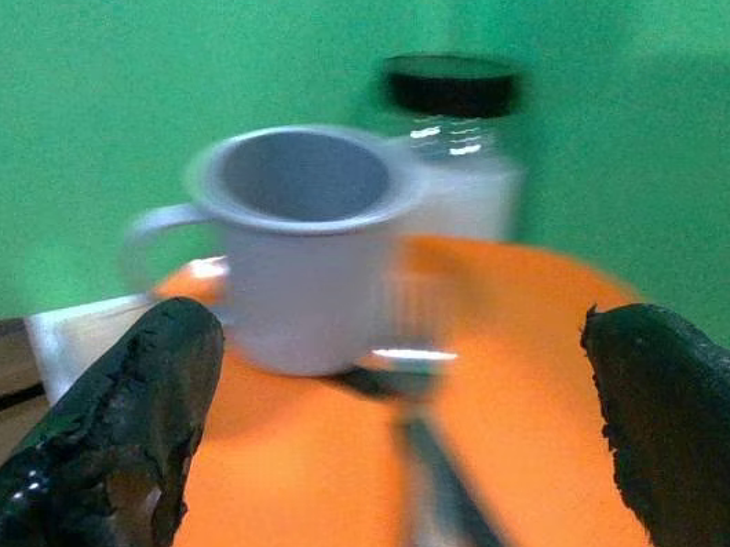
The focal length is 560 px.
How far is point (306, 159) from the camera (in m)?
0.232
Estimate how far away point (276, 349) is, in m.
0.216
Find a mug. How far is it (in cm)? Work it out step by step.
Location: (306, 201)
Edge pixels: (231, 337), (304, 126)
Apparent size = √((304 − 231)² + (337 − 126)²) = 223 px
Actual size ≈ 9.1 cm
Depth = focal length × actual size ÷ apparent size = 560 × 9.1 ÷ 223 = 22.9 cm
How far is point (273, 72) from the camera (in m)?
0.365
